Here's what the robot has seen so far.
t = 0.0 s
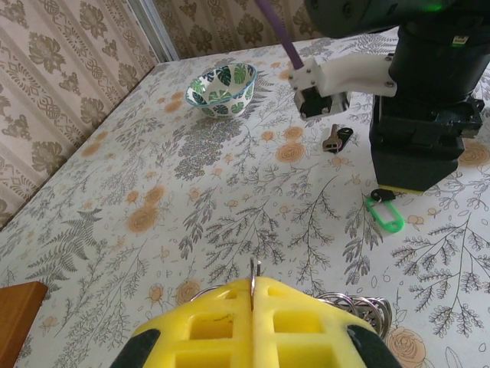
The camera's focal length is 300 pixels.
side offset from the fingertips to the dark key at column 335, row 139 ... right 0.112 metres
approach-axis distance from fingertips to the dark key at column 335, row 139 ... 0.308 metres
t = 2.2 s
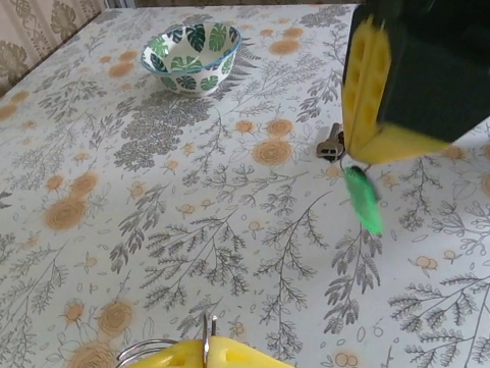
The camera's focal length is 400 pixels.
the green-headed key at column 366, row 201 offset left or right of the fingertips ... right 0.081 metres
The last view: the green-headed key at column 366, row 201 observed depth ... 0.196 metres
